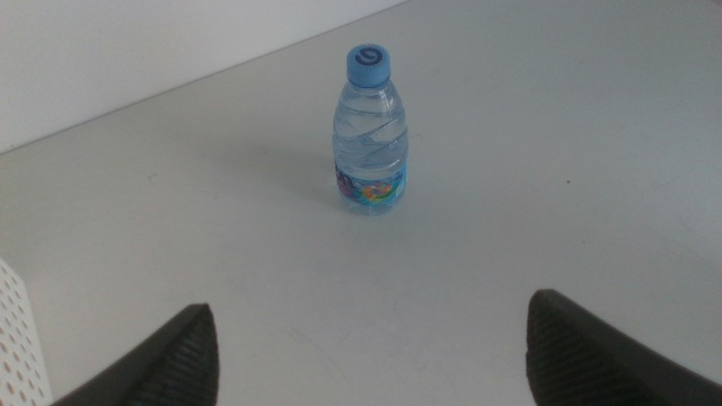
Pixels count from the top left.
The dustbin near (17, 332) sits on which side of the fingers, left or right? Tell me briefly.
left
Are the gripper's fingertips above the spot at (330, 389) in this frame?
Yes.
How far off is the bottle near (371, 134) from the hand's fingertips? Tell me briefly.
About 297 millimetres straight-line.
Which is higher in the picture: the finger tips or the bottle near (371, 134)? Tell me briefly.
The bottle near (371, 134) is higher in the picture.
